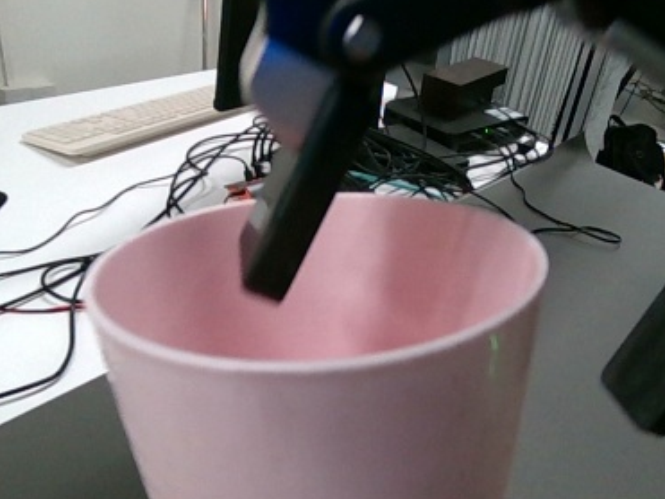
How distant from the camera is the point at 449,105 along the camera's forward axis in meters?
1.299

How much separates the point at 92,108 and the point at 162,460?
4.230 ft

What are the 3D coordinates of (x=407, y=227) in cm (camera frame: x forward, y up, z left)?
(14.2, 0.4, -1.5)

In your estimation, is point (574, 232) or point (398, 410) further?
point (574, 232)

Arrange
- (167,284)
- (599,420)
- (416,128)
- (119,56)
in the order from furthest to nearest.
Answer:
(119,56)
(416,128)
(599,420)
(167,284)

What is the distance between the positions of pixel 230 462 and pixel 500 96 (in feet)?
4.797

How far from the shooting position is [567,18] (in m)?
0.112

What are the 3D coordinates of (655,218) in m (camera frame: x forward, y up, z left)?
(1.165, 0.055, -0.557)

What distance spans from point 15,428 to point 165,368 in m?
0.609

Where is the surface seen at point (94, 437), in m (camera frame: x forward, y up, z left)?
(0.618, -0.166, 0.210)

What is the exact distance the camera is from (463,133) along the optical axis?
4.168 ft

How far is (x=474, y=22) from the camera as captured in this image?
107 mm

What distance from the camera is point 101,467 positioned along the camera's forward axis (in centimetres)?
58.9

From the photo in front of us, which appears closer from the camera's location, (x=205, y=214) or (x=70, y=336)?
(x=205, y=214)

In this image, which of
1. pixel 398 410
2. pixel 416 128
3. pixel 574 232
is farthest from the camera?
pixel 416 128

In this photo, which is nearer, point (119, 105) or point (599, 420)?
point (599, 420)

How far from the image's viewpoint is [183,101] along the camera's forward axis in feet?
4.425

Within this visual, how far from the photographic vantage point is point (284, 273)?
13.0cm

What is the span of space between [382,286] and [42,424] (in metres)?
0.570

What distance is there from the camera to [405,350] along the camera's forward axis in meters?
0.083

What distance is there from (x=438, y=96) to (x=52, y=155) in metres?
0.665

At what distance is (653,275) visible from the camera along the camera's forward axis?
986 mm

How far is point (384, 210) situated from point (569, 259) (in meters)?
0.922
